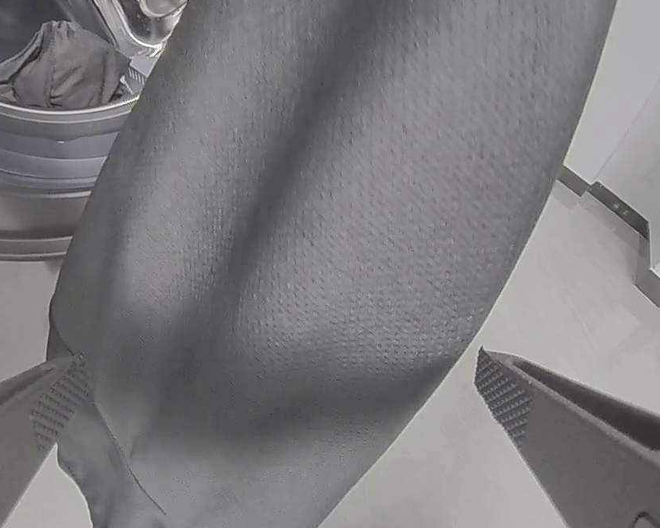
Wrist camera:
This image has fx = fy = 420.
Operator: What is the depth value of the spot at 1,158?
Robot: About 8.3 in.
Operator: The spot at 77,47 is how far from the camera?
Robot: About 11.4 in.
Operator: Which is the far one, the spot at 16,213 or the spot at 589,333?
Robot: The spot at 589,333.
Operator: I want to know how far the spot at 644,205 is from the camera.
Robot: About 85.0 in.
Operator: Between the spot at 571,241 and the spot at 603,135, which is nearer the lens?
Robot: The spot at 571,241.
